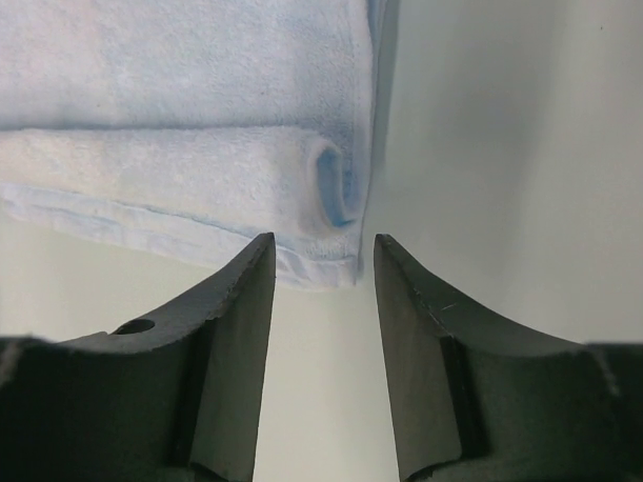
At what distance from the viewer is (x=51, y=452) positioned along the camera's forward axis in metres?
0.040

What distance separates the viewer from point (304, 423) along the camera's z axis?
0.231 meters

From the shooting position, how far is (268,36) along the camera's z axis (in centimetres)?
18.8

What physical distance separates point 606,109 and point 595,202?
0.032 meters

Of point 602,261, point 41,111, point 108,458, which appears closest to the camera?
point 108,458

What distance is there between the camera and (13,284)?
37.4cm

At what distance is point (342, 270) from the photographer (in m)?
0.197

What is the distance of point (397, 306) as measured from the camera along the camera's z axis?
0.106 metres

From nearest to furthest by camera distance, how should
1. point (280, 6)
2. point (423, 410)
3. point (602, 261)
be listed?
point (423, 410) < point (602, 261) < point (280, 6)

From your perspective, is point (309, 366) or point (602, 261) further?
point (309, 366)

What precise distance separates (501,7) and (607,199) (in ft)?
0.266

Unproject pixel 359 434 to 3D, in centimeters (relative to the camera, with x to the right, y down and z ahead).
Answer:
(2.0, 10.1, 21.4)

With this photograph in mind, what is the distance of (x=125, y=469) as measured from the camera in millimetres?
51

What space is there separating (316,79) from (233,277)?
0.115 m

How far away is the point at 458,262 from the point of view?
175mm

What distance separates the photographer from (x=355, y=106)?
0.181 m

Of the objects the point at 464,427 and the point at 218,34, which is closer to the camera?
the point at 464,427

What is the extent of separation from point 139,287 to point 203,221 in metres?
0.103

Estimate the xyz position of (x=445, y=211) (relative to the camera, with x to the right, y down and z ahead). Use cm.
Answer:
(5.3, -1.3, 17.5)

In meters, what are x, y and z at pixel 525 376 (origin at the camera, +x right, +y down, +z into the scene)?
(0.021, 0.014, 0.043)

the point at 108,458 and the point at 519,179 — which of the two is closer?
the point at 108,458

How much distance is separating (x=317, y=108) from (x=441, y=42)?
59 mm

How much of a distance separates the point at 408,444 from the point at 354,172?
12.0 centimetres
